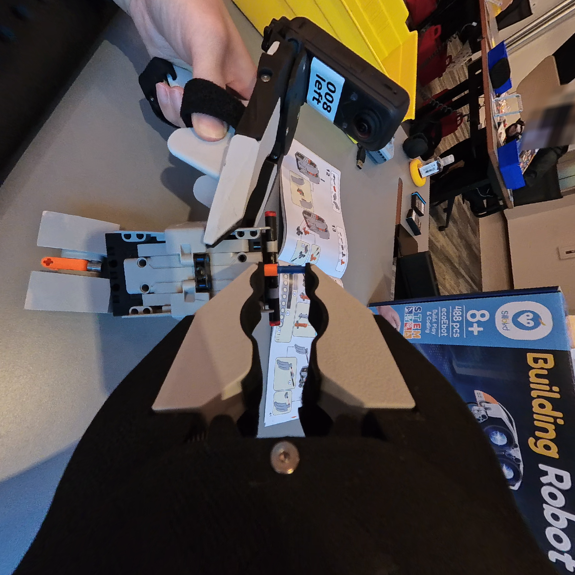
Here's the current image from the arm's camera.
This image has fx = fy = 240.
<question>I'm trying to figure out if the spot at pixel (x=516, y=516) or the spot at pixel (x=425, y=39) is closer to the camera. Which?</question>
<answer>The spot at pixel (x=516, y=516)</answer>
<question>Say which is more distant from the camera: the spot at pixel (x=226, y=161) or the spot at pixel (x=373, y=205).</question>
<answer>The spot at pixel (x=373, y=205)</answer>
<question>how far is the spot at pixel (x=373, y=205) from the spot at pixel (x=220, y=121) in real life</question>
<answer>Roughly 15.3 in</answer>
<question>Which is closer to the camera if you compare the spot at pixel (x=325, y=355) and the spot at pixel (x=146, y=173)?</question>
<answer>The spot at pixel (x=325, y=355)</answer>
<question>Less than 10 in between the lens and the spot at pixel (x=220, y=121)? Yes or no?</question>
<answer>Yes</answer>
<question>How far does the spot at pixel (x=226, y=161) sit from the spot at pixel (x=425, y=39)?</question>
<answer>Roughly 154.9 in</answer>
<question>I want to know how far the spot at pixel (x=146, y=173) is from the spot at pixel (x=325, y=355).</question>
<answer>Roughly 8.9 in</answer>
